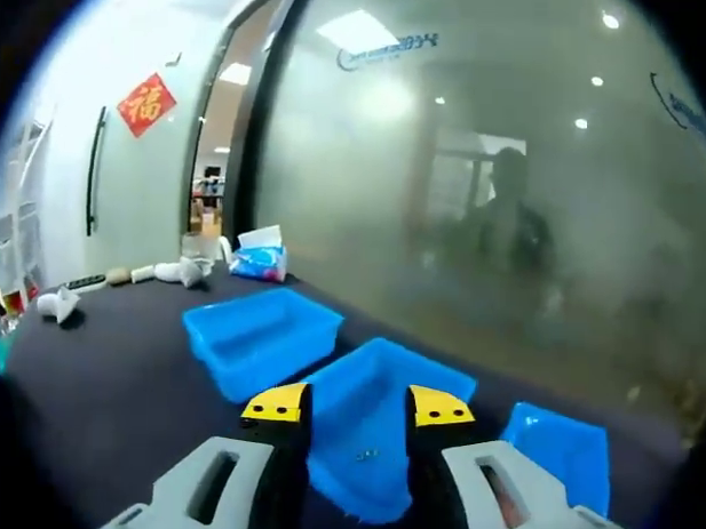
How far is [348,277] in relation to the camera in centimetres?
46.9

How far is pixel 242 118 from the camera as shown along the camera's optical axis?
23.47 inches

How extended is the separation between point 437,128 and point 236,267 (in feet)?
1.587

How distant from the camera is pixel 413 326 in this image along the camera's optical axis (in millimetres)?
389

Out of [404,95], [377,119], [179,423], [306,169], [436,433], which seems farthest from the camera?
[306,169]

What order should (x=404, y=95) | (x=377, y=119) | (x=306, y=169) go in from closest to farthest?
1. (x=404, y=95)
2. (x=377, y=119)
3. (x=306, y=169)

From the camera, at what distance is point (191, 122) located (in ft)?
3.548

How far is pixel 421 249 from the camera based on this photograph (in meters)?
0.363

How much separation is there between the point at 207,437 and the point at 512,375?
1.273 ft

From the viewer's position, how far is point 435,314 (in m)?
0.361

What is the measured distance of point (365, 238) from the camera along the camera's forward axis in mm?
430

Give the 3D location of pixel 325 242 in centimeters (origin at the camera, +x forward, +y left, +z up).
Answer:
(49.7, 5.6, 4.5)

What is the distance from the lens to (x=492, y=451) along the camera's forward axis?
4.6 cm

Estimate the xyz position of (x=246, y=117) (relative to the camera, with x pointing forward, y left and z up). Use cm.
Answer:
(58.0, 32.2, 44.6)

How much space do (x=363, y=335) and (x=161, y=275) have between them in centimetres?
42.7

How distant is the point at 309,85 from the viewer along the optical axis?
47.8 cm

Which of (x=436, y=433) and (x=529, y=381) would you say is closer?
(x=436, y=433)

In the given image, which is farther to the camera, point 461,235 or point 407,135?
point 407,135

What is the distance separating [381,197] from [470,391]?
32.2cm

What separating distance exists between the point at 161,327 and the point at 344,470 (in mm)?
305

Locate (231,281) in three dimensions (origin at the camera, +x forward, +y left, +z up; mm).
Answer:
(463, 255, -34)

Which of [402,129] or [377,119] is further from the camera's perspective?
[377,119]

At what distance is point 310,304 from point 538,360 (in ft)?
1.115
